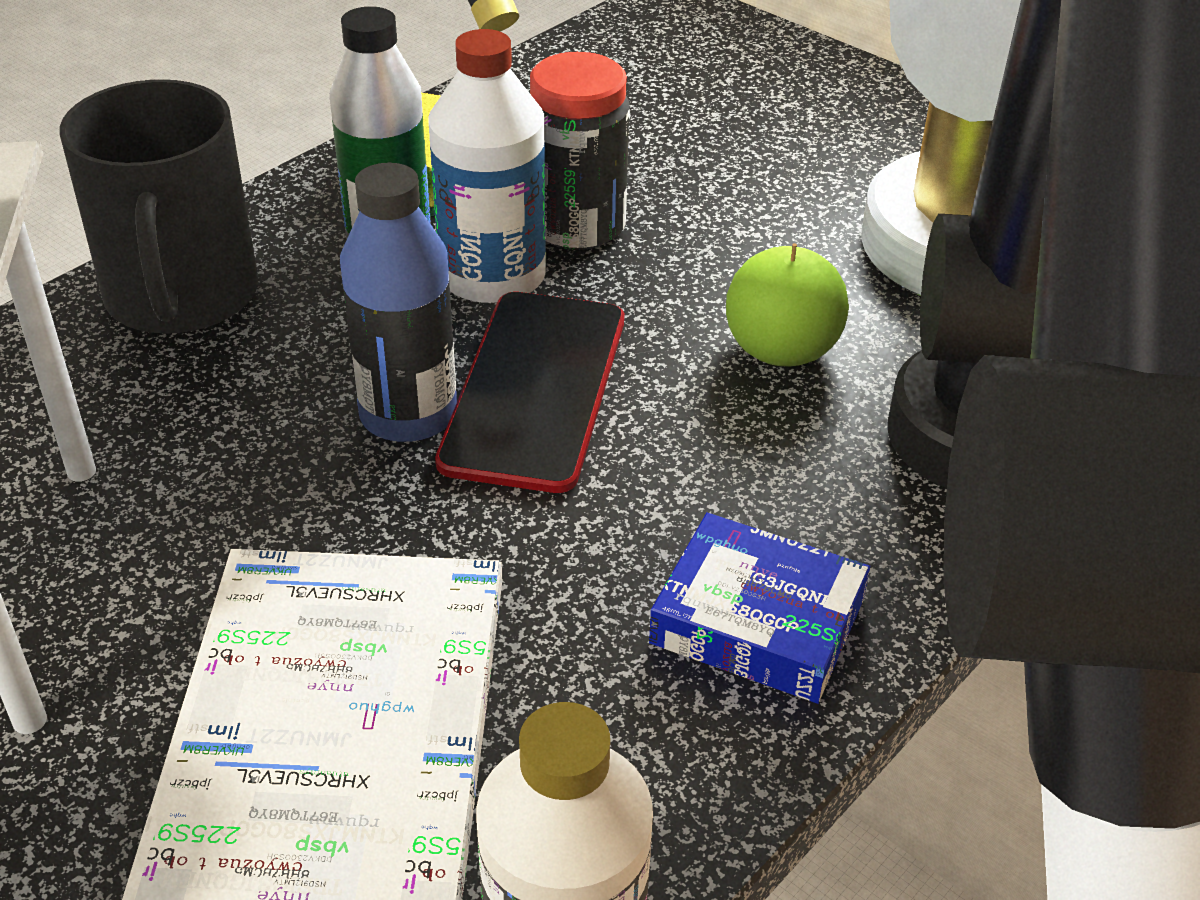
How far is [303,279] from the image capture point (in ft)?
2.96

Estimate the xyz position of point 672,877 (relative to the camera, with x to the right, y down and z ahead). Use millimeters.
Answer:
(29, 173, 610)

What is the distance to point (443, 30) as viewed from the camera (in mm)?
2964

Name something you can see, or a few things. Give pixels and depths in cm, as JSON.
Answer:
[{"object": "bottle", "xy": [564, 815], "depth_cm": 49.6}, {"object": "box", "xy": [759, 606], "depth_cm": 68.5}]

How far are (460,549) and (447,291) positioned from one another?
0.13 m

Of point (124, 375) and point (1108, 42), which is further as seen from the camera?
point (124, 375)

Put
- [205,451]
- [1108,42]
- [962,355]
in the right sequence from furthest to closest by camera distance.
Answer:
[205,451] → [962,355] → [1108,42]

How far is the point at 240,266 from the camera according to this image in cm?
86.6

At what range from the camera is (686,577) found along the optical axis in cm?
69.7

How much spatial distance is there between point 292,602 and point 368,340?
0.14 metres

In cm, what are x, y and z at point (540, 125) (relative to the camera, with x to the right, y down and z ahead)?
(-3.3, -18.0, 83.5)

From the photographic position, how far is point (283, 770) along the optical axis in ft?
2.06

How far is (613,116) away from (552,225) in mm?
79

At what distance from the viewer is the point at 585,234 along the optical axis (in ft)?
3.00

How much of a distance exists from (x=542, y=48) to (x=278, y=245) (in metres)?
0.30

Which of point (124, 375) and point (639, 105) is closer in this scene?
point (124, 375)

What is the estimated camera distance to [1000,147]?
2.191 ft

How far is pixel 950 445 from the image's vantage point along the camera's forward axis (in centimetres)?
75.6
